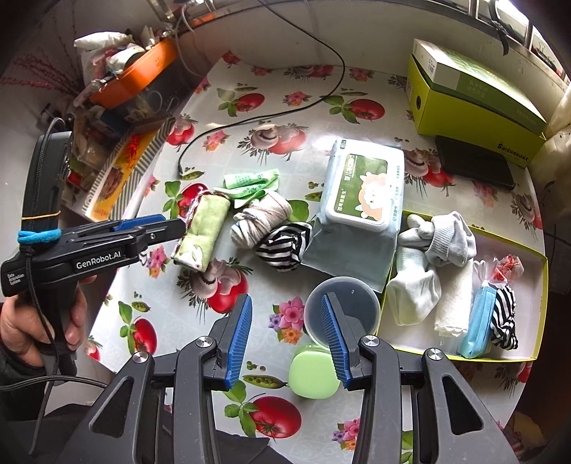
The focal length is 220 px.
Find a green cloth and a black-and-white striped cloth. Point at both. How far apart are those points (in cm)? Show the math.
Green cloth: pixel (242, 187), depth ≈ 30.5 cm
Black-and-white striped cloth: pixel (282, 248), depth ≈ 25.5 cm
Offset across the image ≈ 10.4 cm
Depth offset = 30.5 − 25.5 = 5.0 cm
Straight-line distance = √(offset across the image² + depth offset²) = √(10.4² + 5.0²) = 11.5 cm
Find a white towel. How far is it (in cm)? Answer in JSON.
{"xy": [453, 308], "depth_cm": 18.1}
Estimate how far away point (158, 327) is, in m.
0.292
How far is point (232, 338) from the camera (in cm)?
8.5
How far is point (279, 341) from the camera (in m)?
0.247
